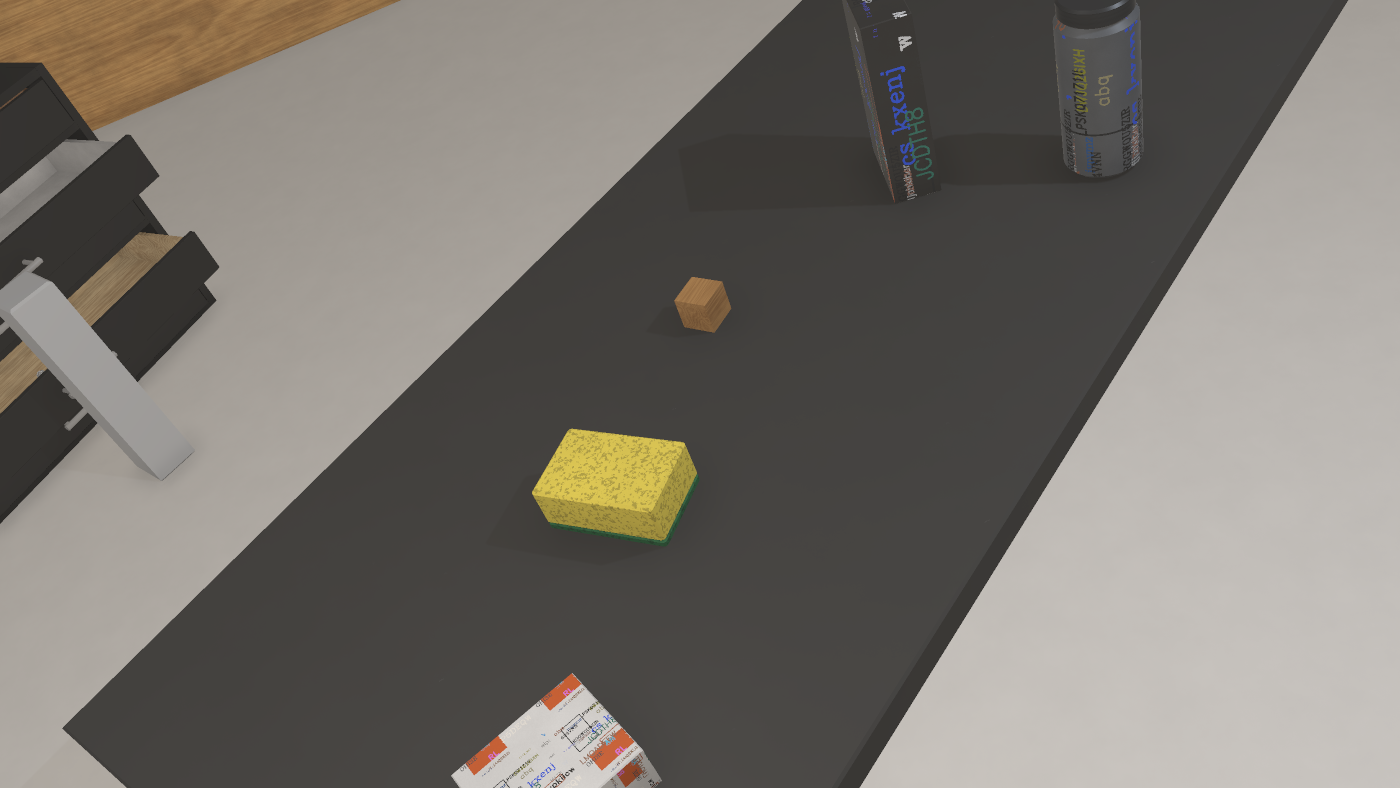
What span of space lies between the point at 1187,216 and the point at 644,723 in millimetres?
550

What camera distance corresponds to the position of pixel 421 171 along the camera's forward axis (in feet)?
8.320

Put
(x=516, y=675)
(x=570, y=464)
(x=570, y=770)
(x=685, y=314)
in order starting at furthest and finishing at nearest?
(x=685, y=314), (x=570, y=464), (x=516, y=675), (x=570, y=770)

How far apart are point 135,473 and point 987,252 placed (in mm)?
1673

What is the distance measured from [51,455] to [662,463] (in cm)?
173.3

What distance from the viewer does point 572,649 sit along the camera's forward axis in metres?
0.778

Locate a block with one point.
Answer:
[703,304]

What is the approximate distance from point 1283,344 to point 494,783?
1294mm

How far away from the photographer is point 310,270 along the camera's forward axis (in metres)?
2.381

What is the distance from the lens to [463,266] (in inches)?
88.21

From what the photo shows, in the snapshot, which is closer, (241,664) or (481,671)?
(481,671)

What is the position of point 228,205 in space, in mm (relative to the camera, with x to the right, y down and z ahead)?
(-1051, -420, 2669)

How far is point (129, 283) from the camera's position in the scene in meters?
2.288

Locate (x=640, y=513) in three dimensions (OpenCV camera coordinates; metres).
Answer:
(-0.039, 0.079, 0.795)

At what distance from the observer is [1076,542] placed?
1.454 metres

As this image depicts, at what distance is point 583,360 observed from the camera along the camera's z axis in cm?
98.0

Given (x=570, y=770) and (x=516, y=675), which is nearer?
(x=570, y=770)

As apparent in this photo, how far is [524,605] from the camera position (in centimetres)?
81.5
